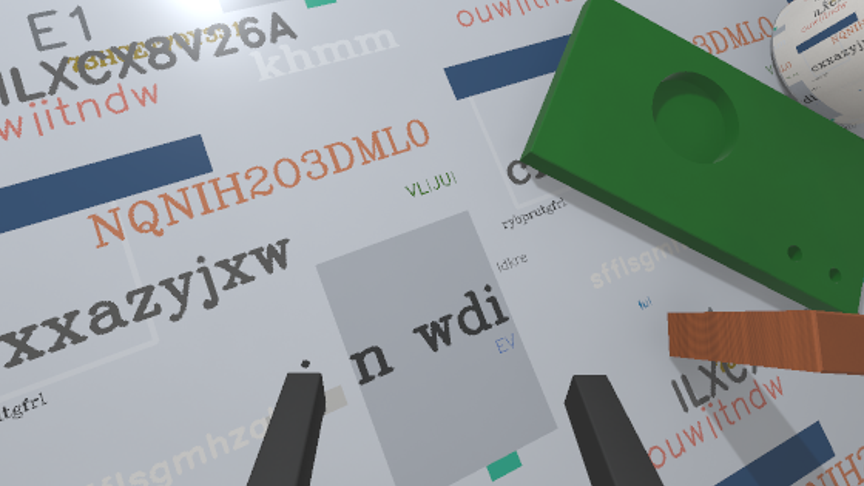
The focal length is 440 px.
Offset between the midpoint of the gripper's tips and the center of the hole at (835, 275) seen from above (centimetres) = 19.5
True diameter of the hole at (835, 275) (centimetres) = 0.7
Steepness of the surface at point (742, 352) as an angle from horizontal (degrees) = 90
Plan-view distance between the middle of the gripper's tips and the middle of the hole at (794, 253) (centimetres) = 17.8
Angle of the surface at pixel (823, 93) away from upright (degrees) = 0
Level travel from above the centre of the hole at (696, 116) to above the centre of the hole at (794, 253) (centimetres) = 7.5
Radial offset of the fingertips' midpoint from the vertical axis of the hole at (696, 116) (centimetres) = 16.9
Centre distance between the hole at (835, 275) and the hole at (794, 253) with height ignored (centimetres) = 2.2
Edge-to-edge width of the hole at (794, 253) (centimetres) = 0.8
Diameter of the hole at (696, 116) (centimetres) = 4.5
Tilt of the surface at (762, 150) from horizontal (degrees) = 0
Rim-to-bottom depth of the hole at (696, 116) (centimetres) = 0.7
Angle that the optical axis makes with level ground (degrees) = 74
